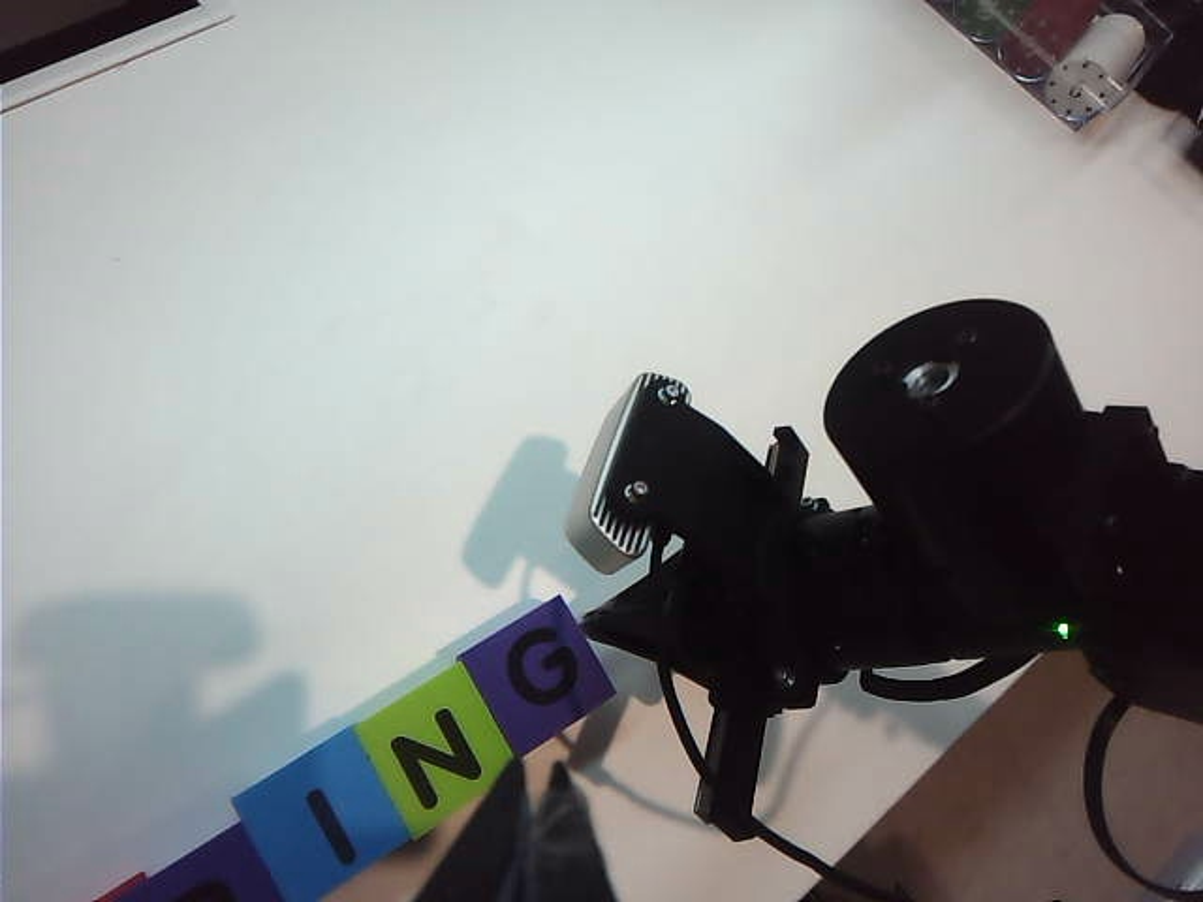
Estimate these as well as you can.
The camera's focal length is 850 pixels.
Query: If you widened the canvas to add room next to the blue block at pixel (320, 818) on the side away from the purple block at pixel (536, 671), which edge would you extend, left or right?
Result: left
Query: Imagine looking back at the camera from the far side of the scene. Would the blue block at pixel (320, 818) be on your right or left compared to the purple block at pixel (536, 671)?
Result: right
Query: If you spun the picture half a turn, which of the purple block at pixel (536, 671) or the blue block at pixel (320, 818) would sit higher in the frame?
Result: the blue block
